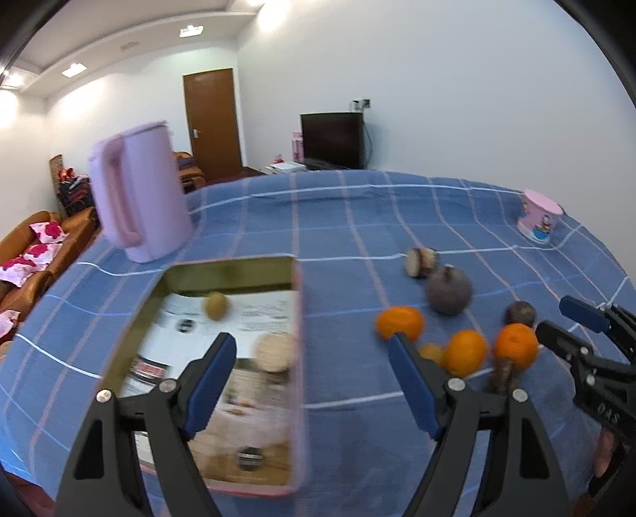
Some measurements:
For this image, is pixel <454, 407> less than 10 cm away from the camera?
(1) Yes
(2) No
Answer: 1
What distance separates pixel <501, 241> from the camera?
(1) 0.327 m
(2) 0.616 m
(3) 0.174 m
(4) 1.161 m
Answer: 1
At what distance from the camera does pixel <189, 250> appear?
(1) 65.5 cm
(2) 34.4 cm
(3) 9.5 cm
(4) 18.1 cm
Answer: 2
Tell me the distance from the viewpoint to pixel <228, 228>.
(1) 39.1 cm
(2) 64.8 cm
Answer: 1
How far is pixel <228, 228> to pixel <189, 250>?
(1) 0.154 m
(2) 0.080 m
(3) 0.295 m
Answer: 2
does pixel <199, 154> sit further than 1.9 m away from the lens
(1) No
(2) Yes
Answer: 2
